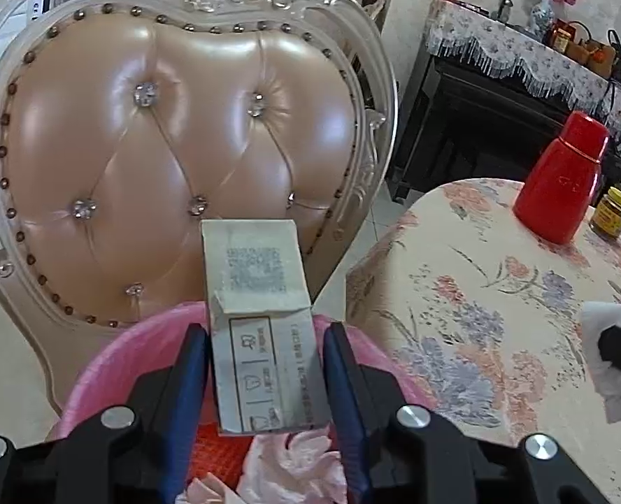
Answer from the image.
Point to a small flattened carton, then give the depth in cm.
(262,324), 12.2 cm

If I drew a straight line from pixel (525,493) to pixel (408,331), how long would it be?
About 35.6 cm

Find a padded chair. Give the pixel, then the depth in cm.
(171,121), 39.6 cm

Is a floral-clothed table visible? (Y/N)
Y

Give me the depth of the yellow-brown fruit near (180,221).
Not in the image

